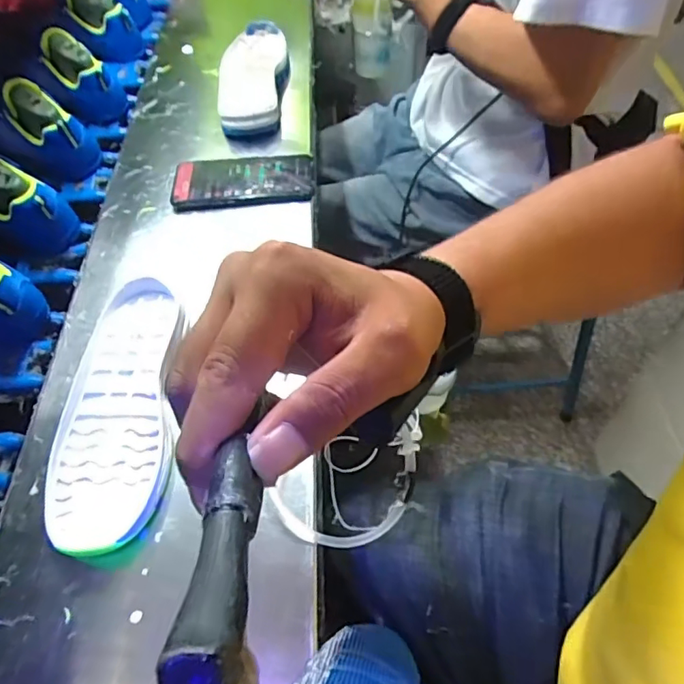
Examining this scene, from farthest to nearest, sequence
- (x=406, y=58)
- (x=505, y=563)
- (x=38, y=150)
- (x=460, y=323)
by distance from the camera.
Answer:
(x=406, y=58)
(x=38, y=150)
(x=505, y=563)
(x=460, y=323)

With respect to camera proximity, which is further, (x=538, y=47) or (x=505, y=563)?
(x=538, y=47)

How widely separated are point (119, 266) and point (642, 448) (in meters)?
0.732

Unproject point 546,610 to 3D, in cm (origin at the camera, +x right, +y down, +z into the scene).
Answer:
(15.7, 20.6, 41.7)

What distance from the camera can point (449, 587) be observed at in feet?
1.505

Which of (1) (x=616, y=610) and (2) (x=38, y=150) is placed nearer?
(1) (x=616, y=610)

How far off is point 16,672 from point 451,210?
66.8 centimetres

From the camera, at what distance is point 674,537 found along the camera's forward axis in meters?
0.306

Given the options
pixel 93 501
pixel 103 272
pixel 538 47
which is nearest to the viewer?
pixel 93 501

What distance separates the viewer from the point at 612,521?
1.458 ft

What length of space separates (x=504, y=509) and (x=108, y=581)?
322mm

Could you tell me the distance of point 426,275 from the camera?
0.837ft

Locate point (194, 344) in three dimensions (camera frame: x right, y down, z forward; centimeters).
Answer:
(-5.4, 0.1, 19.8)

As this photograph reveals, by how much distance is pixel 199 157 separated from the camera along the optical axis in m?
0.641

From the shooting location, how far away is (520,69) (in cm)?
53.2

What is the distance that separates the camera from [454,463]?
1.159 m

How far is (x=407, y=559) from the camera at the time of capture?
480mm

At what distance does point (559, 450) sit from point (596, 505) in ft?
2.397

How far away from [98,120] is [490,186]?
0.542 metres

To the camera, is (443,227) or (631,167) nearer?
(631,167)

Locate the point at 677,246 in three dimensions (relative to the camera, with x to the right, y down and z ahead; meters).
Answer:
(0.203, -0.058, 0.329)

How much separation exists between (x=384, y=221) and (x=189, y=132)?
0.941ft

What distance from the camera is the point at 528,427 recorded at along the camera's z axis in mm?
1188
